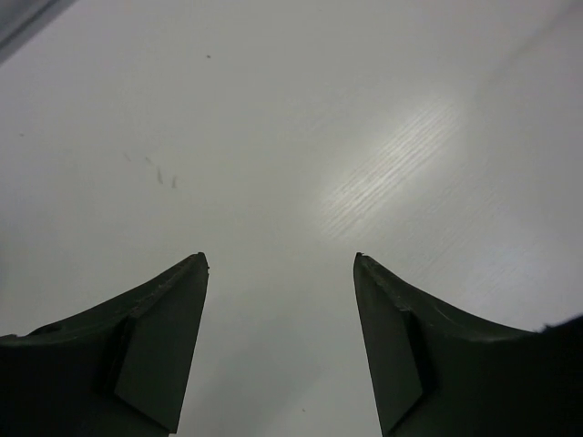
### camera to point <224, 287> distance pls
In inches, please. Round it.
Around 14 inches

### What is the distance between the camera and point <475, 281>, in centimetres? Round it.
Around 35 centimetres

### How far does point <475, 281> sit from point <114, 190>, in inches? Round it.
Around 15 inches

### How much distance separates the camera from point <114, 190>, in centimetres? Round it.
Around 37 centimetres

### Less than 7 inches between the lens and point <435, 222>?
No

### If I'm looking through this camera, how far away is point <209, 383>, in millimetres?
Around 347 millimetres

